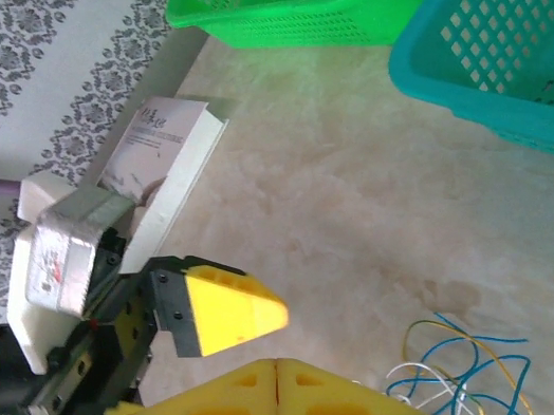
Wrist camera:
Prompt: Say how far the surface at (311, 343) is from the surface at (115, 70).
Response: 537 mm

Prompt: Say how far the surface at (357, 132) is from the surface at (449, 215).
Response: 128 mm

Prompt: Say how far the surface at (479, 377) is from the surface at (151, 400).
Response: 313 mm

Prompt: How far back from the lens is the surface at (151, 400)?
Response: 412 mm

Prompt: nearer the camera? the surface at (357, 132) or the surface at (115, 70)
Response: the surface at (357, 132)

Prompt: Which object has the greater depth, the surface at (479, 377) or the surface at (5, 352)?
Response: the surface at (479, 377)

